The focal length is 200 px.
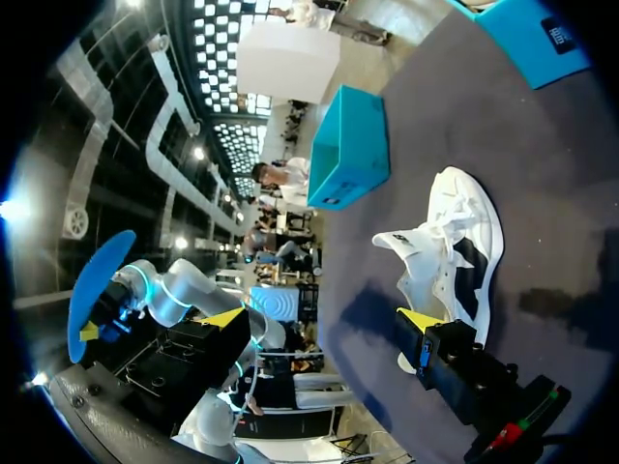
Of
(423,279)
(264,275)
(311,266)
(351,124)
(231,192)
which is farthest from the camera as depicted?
(231,192)

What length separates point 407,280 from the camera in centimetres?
23.3

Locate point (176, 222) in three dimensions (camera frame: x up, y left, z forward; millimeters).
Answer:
(470, 4699, 5310)

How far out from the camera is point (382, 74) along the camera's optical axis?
6.274 feet

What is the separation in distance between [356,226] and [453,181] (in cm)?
43.4

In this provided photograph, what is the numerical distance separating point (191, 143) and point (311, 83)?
434.1 cm

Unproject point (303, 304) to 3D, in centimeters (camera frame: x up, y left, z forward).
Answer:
(-120.5, 35.6, 354.1)

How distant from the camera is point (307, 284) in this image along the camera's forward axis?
365.0 centimetres

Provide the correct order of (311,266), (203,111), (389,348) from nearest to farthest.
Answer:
(389,348), (311,266), (203,111)

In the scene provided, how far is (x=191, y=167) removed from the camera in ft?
18.554

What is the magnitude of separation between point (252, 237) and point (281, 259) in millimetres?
662

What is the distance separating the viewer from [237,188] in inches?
285.83

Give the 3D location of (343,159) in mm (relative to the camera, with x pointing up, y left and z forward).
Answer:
(182, -49, 447)

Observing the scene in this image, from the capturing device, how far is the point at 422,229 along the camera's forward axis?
223 mm

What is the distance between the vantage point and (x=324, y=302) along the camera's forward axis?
0.921m

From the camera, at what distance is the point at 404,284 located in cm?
23.3

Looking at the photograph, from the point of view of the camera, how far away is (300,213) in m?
4.256

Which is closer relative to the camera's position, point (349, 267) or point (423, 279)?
point (423, 279)

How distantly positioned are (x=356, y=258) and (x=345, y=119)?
413mm

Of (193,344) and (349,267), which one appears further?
(349,267)

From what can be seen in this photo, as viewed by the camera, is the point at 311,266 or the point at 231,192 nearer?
the point at 311,266

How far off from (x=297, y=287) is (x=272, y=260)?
0.652 m

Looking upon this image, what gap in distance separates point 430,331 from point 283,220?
422.5cm
